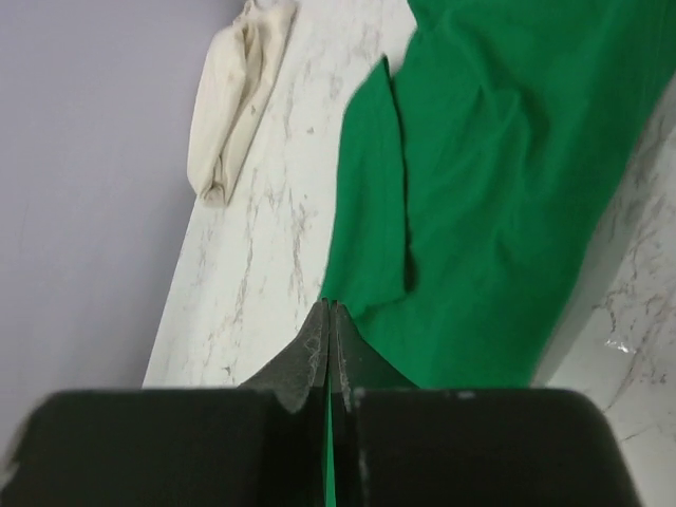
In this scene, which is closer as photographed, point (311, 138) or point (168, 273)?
point (311, 138)

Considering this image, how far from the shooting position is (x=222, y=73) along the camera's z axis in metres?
0.485

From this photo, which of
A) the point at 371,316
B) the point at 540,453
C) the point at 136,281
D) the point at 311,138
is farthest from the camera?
the point at 136,281

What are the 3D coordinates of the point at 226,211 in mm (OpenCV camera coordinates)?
(-134, -53, 506)

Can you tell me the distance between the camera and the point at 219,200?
49.7 centimetres

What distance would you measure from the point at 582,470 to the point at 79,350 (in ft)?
2.677

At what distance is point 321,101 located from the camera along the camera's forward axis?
1.185ft

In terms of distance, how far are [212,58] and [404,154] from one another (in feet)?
1.312

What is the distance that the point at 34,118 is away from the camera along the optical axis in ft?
1.782

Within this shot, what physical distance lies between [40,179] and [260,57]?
0.366 meters

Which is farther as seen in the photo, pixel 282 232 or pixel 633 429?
pixel 282 232

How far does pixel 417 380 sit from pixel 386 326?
4.1 centimetres

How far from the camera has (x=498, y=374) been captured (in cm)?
17.2

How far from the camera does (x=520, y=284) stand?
163mm

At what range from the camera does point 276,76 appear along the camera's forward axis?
1.488ft

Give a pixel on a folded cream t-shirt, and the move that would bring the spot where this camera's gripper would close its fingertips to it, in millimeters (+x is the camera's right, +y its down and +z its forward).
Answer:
[238, 100], offset (-110, -196, 321)

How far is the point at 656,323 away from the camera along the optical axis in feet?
0.464

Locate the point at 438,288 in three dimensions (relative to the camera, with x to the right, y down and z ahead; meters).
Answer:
(0.051, 0.017, 0.206)
